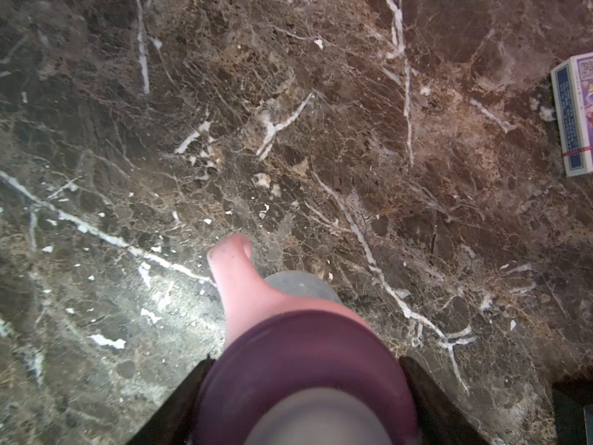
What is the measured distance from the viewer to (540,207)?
218 mm

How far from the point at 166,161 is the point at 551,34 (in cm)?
35.4

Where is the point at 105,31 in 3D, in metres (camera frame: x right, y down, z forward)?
(-0.167, -0.155, 0.225)

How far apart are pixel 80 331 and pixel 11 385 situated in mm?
78

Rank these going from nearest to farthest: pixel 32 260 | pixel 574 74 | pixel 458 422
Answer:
pixel 458 422 < pixel 574 74 < pixel 32 260

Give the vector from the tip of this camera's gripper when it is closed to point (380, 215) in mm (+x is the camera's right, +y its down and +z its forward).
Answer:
(72, -58, 127)

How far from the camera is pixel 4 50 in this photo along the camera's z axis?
0.744ft

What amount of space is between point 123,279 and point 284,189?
16.2 cm

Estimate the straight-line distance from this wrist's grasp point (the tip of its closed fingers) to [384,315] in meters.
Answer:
0.150

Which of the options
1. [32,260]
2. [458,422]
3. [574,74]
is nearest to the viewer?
[458,422]

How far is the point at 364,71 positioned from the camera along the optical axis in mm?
221

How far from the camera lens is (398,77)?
8.67 inches

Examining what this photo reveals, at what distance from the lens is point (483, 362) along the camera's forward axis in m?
0.219

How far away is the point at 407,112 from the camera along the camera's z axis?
220 millimetres

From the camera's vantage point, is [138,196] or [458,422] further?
[138,196]

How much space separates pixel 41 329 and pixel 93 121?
17.9 centimetres

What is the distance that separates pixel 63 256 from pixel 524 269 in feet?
1.351

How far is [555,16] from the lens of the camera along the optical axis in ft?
0.713

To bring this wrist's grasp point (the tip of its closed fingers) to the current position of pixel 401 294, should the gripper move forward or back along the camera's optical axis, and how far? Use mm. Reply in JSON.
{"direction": "forward", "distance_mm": 126}

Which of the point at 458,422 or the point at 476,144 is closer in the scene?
the point at 458,422

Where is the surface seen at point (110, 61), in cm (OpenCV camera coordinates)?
(-16.2, -13.1, 22.5)

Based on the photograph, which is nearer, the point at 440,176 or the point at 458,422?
the point at 458,422

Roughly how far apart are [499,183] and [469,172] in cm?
2.8

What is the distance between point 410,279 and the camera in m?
0.220

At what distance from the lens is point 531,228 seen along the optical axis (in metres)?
0.218

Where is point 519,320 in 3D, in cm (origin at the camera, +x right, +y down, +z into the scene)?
(20.1, 8.3, 21.8)

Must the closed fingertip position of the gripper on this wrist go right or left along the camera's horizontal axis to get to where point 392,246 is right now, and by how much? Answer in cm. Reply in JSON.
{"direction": "right", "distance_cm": 8.3}
